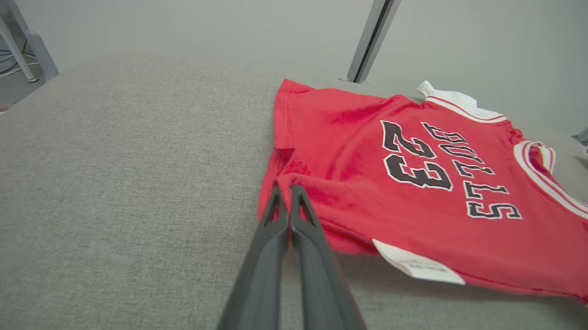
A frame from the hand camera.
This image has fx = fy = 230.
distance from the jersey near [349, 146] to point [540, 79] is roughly 38.0 inches
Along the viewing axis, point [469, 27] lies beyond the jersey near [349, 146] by 14.6 inches.
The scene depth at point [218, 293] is 6.0 inches.
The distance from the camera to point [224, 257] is 6.6 inches.
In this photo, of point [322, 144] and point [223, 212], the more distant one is point [322, 144].
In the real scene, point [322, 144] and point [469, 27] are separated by 28.2 inches, point to point.
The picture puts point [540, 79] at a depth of 28.4 inches.
